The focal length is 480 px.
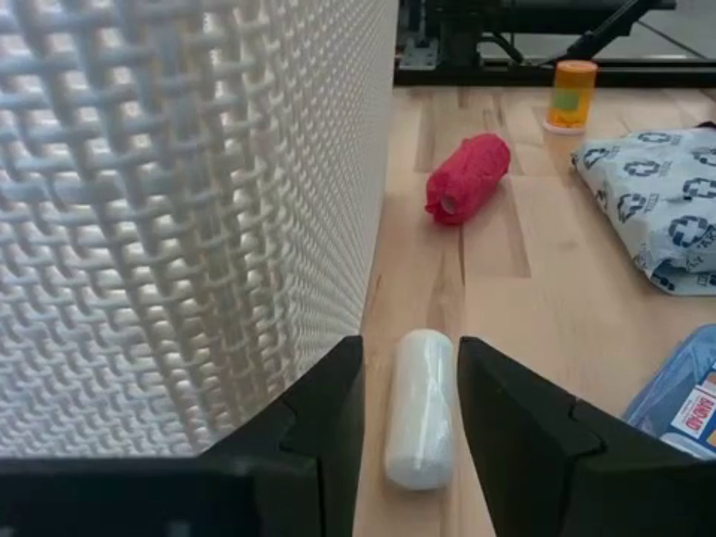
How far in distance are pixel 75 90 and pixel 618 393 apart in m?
0.25

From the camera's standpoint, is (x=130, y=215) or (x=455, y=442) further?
(x=455, y=442)

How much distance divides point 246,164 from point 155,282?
0.03 metres

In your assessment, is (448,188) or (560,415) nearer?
(560,415)

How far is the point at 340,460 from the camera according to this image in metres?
0.07

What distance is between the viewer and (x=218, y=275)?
0.10 m

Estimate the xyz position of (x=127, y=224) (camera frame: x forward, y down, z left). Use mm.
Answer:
(92, -8, 44)

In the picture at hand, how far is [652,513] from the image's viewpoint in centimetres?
4.3

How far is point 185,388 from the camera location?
0.391ft

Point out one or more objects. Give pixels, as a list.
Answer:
- wooden table [543,284]

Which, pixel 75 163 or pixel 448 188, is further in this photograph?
pixel 448 188

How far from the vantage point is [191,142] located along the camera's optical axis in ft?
0.28

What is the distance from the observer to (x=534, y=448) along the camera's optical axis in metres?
0.07

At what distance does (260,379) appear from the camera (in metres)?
0.13

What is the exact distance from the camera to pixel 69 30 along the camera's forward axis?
0.241 feet

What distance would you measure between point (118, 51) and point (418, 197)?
33.8 centimetres

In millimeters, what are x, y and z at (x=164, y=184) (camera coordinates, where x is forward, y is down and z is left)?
(89, -15, 35)
